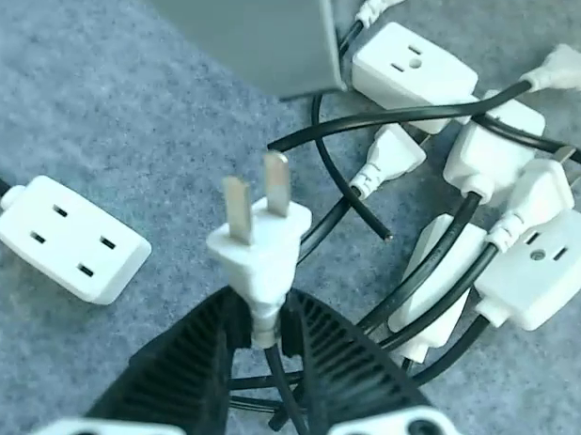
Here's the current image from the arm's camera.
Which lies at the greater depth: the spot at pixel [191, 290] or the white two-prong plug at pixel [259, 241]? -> The spot at pixel [191, 290]
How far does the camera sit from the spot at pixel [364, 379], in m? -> Approx. 0.089m
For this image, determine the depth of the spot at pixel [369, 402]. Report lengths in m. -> Approx. 0.083m
